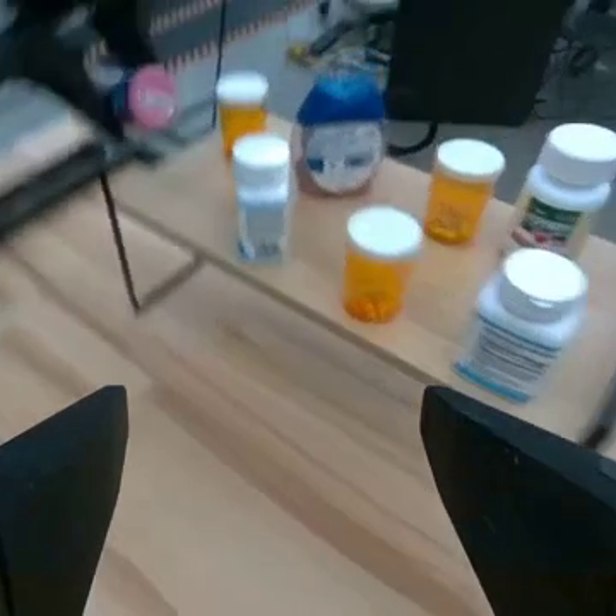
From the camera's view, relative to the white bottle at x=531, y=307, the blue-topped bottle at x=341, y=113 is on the left.
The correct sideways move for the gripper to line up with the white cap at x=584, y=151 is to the right.
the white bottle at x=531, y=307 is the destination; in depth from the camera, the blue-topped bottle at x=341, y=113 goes closer
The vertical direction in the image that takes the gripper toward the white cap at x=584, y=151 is up.
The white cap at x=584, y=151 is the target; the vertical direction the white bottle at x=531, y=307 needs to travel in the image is up.
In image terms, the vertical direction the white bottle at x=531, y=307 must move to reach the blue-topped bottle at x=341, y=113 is up.
